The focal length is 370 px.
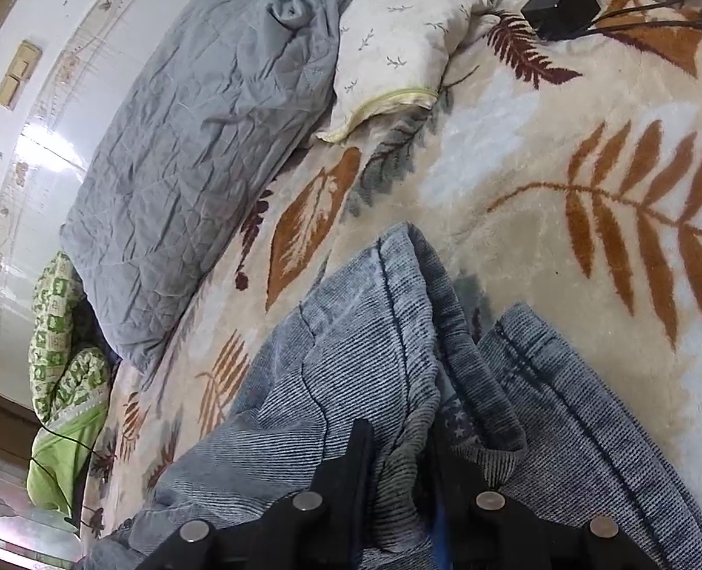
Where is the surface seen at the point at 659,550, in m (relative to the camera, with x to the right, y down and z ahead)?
(0.089, 0.075, 0.059)

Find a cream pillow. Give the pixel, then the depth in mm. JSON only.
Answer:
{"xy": [399, 26], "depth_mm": 283}

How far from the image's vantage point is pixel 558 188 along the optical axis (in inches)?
6.12

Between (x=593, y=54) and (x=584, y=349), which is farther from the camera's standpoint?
(x=593, y=54)

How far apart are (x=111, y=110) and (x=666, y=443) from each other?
3.379ft

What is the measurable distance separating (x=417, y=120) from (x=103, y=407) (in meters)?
0.758

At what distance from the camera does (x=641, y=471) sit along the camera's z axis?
0.076m

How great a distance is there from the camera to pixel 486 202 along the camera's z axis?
0.186 m

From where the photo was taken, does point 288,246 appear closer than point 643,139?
No

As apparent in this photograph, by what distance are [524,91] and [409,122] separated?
10.1 centimetres

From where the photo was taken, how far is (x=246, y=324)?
1.115 feet

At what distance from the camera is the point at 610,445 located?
88 millimetres

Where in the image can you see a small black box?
[560, 8]

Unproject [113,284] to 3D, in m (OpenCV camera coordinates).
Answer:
(-0.362, -0.012, 0.487)

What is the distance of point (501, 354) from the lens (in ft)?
0.432

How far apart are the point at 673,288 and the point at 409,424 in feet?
0.355

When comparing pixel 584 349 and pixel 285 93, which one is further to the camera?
pixel 285 93

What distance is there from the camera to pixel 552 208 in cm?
15.3

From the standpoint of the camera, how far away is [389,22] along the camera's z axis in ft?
0.949
